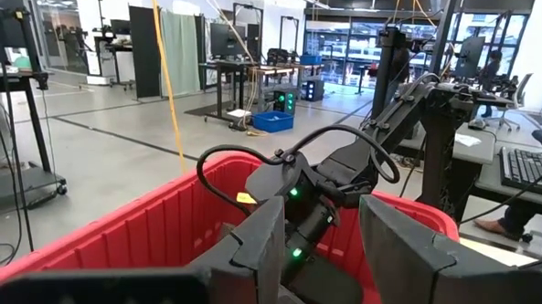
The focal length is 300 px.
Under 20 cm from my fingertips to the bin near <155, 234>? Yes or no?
no
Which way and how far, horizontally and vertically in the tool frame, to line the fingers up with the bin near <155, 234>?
21.7 cm to the left and 20.6 cm down
